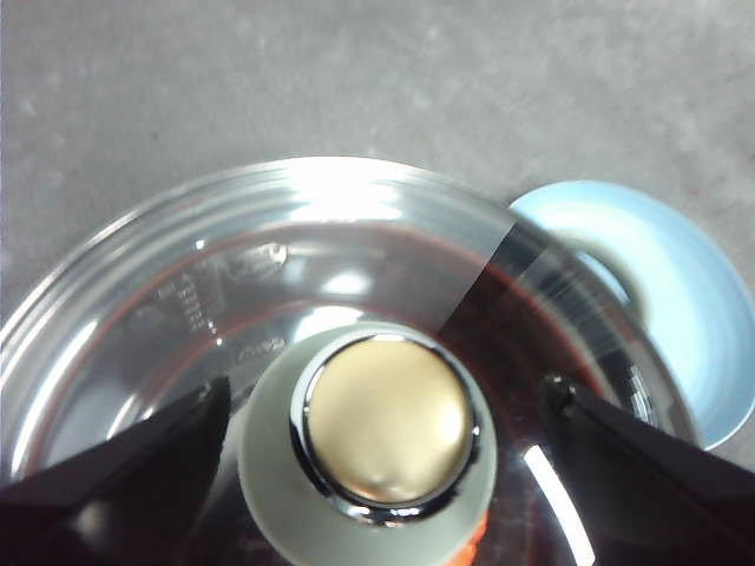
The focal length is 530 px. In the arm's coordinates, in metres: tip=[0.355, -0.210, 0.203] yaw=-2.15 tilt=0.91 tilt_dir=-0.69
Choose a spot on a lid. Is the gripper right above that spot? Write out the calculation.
Lid: pixel (237, 270)
Spot straight below the gripper: (385, 392)
Gap right in the image ≈ -0.053 m
Gap up in the image ≈ 0.075 m
Image right, in the arm's axes = (cos(yaw), sin(yaw)) = (cos(-2.15), sin(-2.15)) = (-0.547, -0.837)
Image up, in the arm's axes = (-sin(yaw), cos(yaw)) = (0.837, -0.547)
Move = gap right × image right + gap up × image up = -0.053 × (-0.547, -0.837) + 0.075 × (0.837, -0.547) = (0.092, 0.003) m
Goal = tip + move = (0.355, -0.210) + (0.092, 0.003) = (0.447, -0.207) m
Distance to move = √(0.092² + 0.003²) = 0.092 m
Lined up (within 0.02 m)? 0.092 ≥ 0.02, so no
